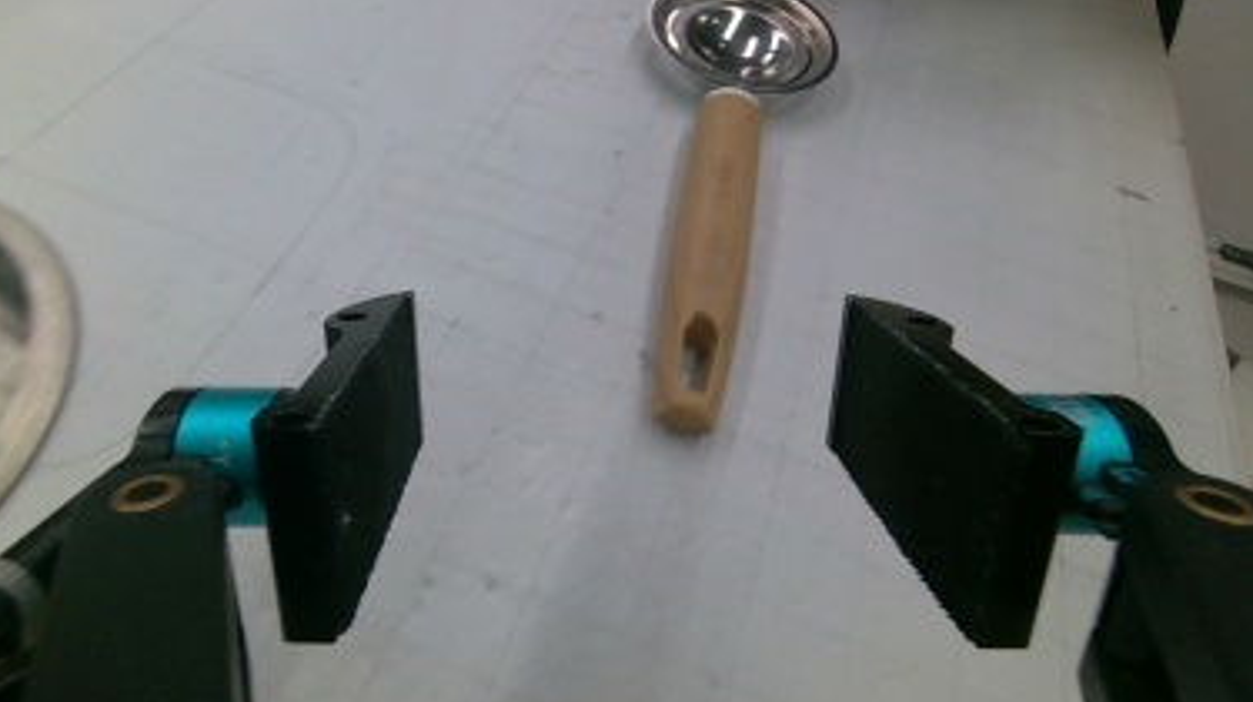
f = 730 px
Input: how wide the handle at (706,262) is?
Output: 22 mm
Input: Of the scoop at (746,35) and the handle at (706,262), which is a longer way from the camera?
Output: The scoop
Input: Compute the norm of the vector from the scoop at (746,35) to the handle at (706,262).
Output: 127 mm
